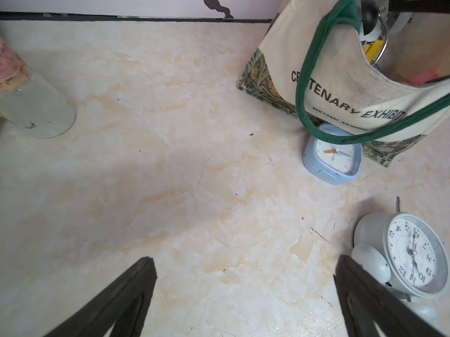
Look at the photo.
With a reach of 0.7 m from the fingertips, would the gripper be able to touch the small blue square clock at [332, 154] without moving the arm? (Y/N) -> Y
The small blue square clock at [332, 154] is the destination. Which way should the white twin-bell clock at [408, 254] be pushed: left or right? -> Left
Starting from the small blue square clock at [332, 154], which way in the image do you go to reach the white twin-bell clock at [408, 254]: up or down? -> Down
